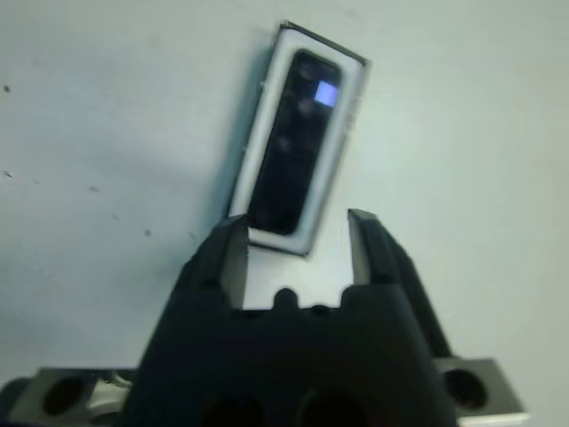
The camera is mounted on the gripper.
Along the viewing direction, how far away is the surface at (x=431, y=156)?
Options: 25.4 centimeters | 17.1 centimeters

17.1 centimeters

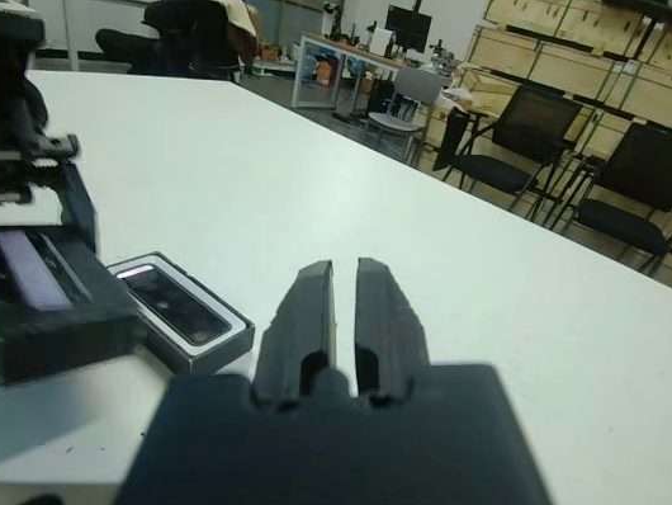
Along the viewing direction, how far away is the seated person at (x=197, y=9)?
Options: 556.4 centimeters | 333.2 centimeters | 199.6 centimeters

199.6 centimeters

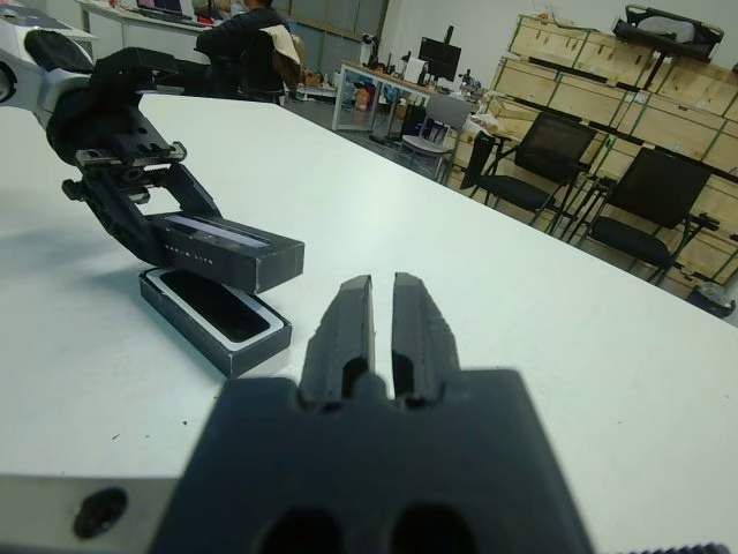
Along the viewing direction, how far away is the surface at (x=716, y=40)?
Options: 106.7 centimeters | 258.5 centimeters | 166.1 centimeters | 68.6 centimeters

166.1 centimeters

